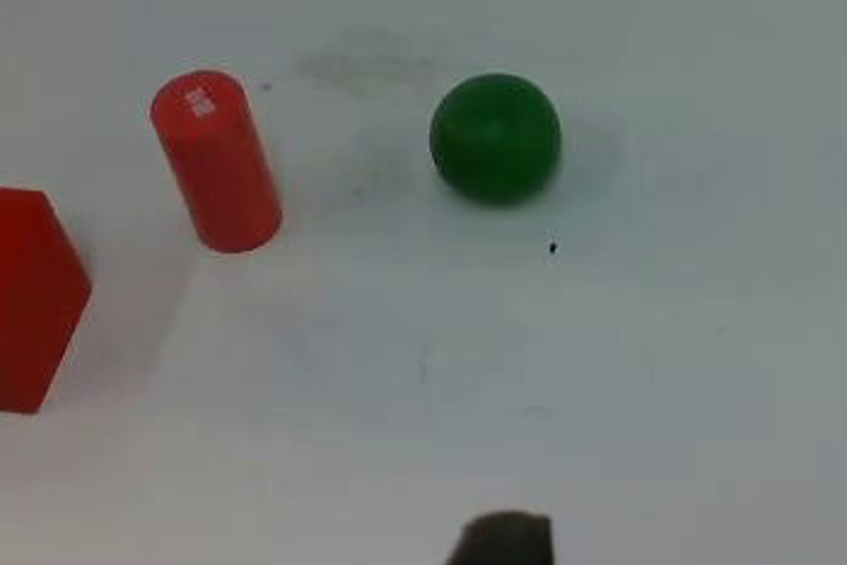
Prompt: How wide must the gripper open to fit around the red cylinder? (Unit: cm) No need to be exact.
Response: 3 cm

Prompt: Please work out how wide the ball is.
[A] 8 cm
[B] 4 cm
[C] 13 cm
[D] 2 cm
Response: B

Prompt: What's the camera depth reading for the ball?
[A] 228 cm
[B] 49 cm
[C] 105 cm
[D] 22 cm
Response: B

